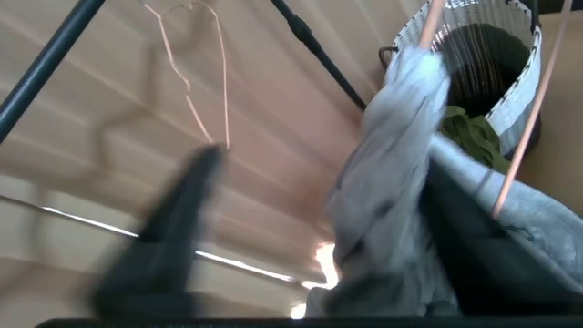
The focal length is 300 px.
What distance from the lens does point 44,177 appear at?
0.53 m

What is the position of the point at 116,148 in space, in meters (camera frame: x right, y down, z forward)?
(-0.357, -0.036, 0.615)

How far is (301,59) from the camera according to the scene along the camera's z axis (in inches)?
35.00

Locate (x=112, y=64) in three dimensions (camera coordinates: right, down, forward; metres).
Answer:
(-0.338, -0.195, 0.569)

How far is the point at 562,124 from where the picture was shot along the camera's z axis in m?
0.93

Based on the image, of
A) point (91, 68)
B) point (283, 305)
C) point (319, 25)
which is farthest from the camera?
point (283, 305)

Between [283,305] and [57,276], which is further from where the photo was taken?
[283,305]

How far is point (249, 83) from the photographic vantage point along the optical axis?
0.79 metres

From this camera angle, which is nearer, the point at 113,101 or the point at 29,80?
the point at 29,80

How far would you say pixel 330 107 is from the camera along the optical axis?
1.03m

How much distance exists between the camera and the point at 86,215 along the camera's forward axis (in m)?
0.60

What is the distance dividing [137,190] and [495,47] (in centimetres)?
114.9

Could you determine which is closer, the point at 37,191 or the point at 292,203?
the point at 37,191

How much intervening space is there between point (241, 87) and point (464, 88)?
863 millimetres

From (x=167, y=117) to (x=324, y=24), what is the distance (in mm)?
552

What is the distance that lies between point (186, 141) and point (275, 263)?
53.2 centimetres

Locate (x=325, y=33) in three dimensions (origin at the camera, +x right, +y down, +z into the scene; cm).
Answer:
(11.5, -40.8, 91.6)

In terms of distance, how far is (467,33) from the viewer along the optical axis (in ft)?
3.33

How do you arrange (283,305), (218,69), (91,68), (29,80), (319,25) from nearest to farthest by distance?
(29,80) < (91,68) < (218,69) < (319,25) < (283,305)

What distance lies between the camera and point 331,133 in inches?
41.82

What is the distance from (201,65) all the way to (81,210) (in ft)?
1.31

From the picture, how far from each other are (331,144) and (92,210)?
0.75m

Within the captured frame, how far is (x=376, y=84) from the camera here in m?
1.15
